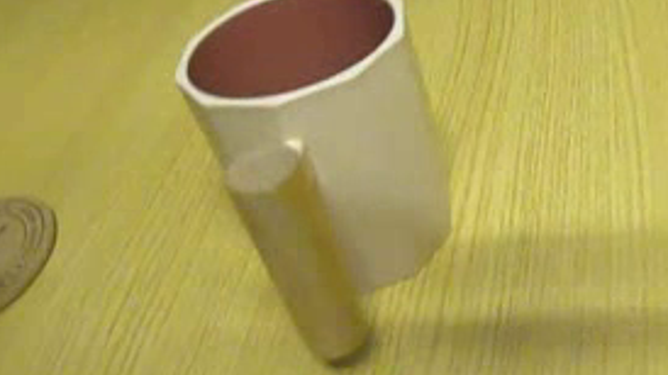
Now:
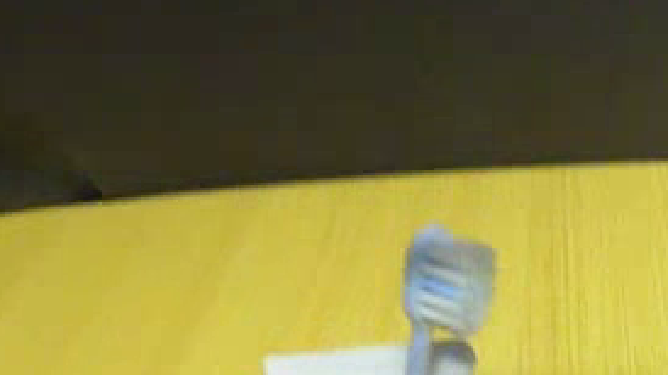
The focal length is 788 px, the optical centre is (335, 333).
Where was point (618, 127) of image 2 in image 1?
out of view
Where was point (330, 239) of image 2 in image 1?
out of view
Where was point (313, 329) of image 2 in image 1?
hidden
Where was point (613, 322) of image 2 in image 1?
out of view
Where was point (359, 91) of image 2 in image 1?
out of view
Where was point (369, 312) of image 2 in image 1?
out of view
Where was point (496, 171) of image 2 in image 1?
out of view
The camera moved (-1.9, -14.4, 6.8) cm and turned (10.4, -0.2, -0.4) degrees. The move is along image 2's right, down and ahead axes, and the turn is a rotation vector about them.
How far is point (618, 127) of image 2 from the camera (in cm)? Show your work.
Same point in image 1: out of view, so can't triangulate
Depth ≈ 42.2 cm
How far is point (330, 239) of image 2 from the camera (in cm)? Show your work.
Same point in image 1: out of view, so can't triangulate
Depth ≈ 48.2 cm
